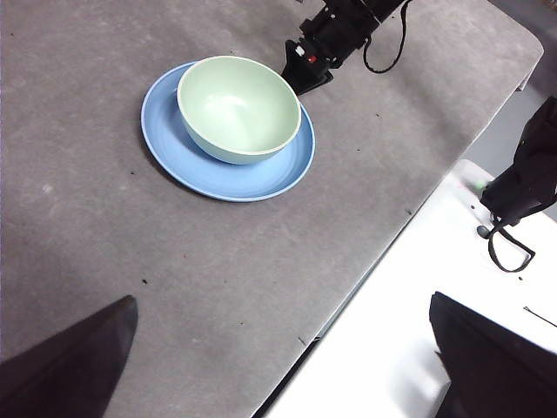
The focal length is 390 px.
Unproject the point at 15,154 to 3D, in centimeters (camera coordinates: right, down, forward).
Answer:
(-27.0, -5.5, 39.7)

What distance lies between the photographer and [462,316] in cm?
10.2

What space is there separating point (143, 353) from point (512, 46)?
0.846 metres

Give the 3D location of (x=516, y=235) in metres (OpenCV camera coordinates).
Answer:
(0.305, 0.034, 0.524)

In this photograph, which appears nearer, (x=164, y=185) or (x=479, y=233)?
(x=164, y=185)

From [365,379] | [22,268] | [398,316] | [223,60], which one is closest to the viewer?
[22,268]

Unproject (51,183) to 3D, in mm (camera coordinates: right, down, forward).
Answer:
(-230, -26, 392)

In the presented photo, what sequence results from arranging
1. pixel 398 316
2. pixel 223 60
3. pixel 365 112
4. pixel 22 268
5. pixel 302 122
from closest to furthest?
pixel 22 268, pixel 398 316, pixel 223 60, pixel 302 122, pixel 365 112

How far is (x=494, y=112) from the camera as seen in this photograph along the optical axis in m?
0.652

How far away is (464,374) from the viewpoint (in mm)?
101

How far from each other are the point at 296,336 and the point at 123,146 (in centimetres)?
27.3

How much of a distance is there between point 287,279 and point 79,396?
0.320 metres

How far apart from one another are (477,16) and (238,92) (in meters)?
0.596

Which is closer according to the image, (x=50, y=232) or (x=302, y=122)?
(x=50, y=232)

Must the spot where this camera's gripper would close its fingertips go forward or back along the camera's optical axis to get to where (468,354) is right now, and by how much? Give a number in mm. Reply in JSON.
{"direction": "back", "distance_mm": 25}

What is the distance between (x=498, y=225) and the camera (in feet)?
1.684

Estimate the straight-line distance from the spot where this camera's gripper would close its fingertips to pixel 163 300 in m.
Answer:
0.271

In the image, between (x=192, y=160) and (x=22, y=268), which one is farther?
(x=192, y=160)

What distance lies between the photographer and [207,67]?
45.6 centimetres

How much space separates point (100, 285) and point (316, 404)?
221 mm

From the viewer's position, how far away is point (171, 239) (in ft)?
1.295

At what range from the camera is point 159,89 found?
0.460 metres

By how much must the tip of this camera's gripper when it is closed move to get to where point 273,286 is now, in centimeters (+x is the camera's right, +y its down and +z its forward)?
(-1.3, 4.9, 27.6)

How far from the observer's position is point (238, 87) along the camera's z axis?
1.613 ft

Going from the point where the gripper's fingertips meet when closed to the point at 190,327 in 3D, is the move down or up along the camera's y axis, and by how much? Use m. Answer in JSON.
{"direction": "down", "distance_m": 0.078}

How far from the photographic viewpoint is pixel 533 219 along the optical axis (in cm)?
54.7

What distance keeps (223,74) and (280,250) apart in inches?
8.77
